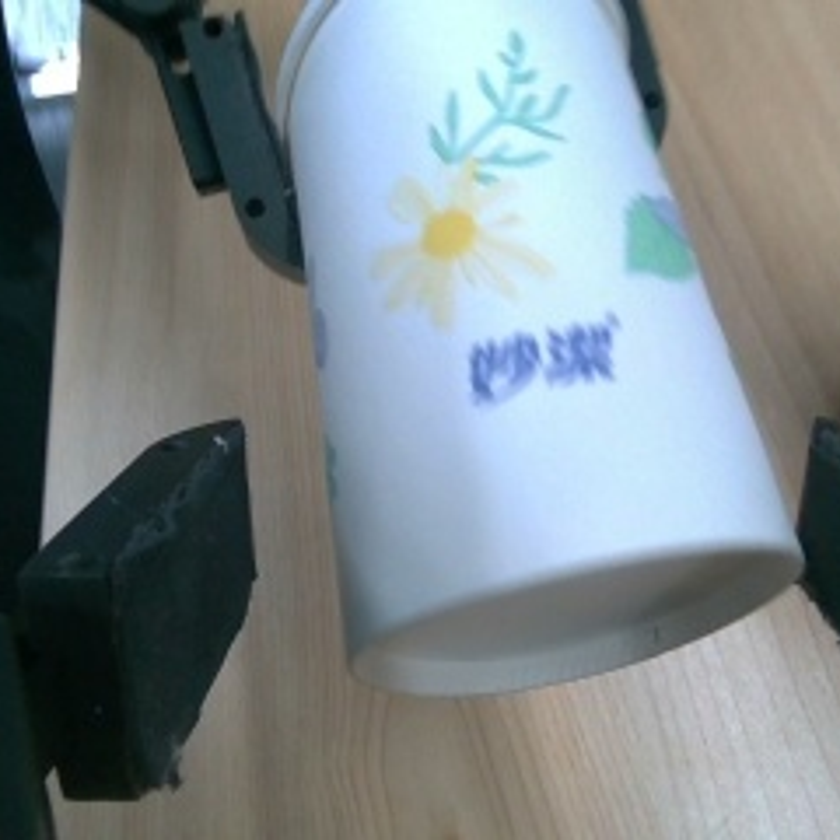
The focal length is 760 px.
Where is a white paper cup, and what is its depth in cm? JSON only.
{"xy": [565, 533], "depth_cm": 7.4}
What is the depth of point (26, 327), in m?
0.327
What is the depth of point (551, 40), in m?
0.095
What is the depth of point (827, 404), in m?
0.224
